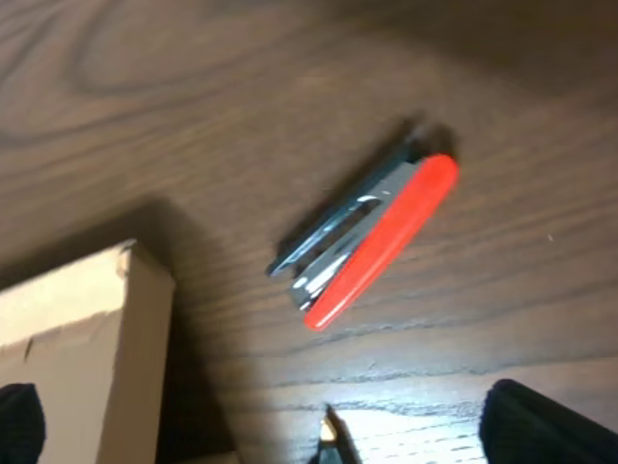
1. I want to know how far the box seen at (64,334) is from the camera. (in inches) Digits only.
11.6
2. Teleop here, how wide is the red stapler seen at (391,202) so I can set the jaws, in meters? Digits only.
0.037
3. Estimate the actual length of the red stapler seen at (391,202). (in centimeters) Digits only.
9.9
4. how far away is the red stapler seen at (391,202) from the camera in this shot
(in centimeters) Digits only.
21.5
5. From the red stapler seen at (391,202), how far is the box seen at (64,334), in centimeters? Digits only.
21.2
